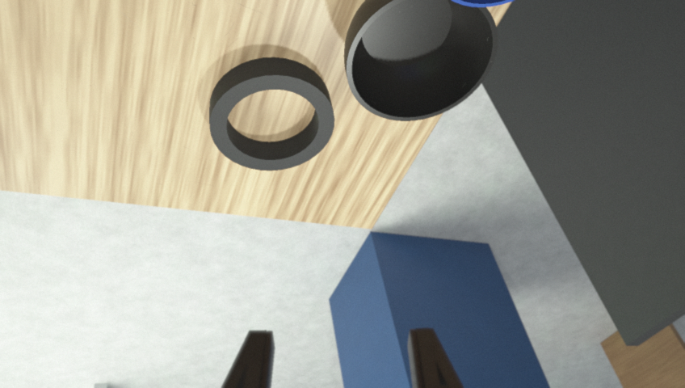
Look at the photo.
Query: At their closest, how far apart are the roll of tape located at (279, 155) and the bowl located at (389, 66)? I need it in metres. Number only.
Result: 0.029
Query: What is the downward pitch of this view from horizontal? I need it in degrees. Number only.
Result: 41
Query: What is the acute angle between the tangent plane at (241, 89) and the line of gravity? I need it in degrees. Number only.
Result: 90
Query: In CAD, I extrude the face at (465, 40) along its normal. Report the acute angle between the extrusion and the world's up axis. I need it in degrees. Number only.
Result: 62
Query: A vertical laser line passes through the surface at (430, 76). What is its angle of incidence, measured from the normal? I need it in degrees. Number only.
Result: 61
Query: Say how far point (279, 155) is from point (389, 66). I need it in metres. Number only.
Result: 0.124
